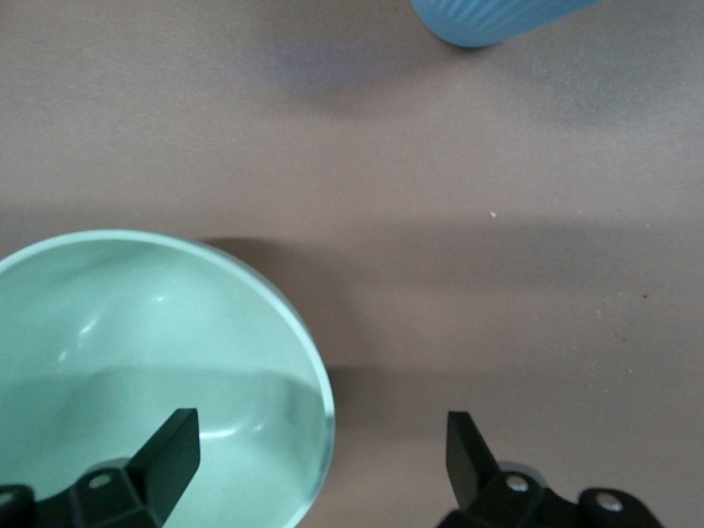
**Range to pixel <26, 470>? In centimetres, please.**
~16.2 cm

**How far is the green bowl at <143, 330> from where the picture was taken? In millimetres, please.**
~182 mm

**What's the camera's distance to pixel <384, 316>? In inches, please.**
~7.7 in

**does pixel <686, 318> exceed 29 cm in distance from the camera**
Nope

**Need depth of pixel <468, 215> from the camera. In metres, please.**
~0.185 m

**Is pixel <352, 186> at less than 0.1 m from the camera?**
Nope

